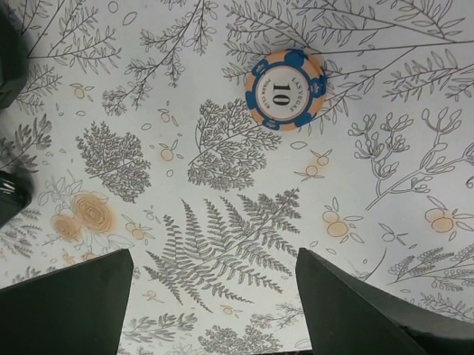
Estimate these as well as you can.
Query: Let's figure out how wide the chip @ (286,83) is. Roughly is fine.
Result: 41 millimetres
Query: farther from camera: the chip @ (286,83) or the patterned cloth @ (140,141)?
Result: The patterned cloth
